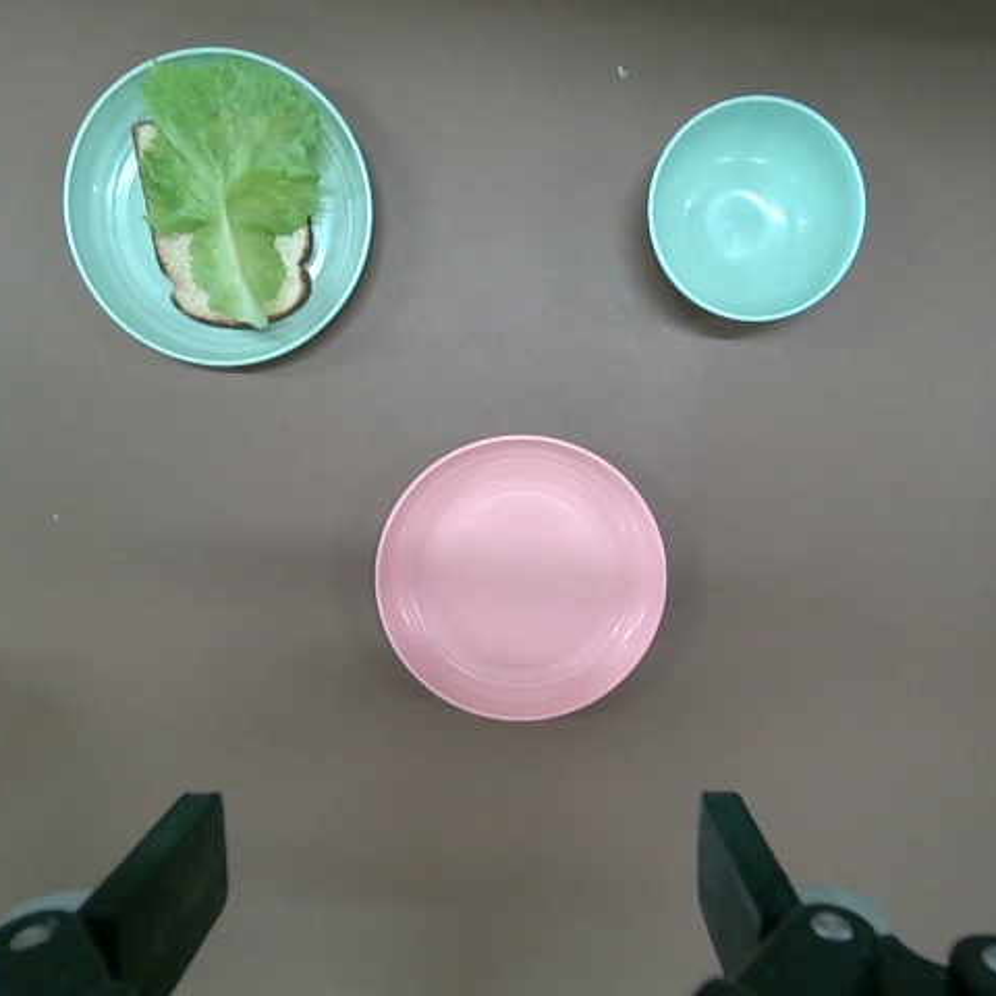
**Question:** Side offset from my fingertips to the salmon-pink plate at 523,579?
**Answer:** Right by 16 millimetres

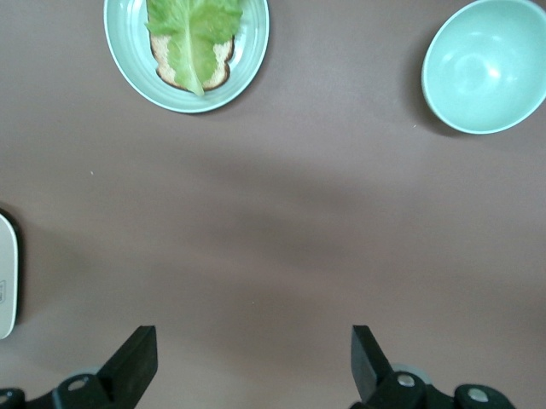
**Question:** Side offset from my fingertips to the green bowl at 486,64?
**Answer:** Right by 253 millimetres

